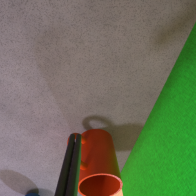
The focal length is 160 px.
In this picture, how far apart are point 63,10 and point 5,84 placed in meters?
0.13

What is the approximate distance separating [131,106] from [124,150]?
0.350 feet

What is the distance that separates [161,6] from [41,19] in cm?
13.8

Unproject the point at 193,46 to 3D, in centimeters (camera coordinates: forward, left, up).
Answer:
(66.6, -37.3, 20.2)

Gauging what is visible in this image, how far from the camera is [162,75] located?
241 mm

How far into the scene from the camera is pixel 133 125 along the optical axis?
0.952 feet

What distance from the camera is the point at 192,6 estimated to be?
0.20 meters

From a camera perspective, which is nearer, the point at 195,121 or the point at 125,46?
the point at 125,46

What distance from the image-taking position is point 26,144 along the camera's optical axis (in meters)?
0.29

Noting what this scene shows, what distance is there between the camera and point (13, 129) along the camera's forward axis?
270mm

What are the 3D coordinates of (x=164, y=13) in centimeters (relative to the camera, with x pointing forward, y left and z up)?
(19.7, -7.8, 9.8)

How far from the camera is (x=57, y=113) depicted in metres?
0.26

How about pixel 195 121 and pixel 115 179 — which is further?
pixel 195 121

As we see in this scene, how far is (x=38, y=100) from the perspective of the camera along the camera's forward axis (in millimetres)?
244

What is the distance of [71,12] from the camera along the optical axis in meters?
0.18

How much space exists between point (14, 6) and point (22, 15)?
0.038 ft

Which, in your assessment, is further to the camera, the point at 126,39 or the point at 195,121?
the point at 195,121

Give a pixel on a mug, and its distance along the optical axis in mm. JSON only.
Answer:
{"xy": [98, 164], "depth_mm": 228}
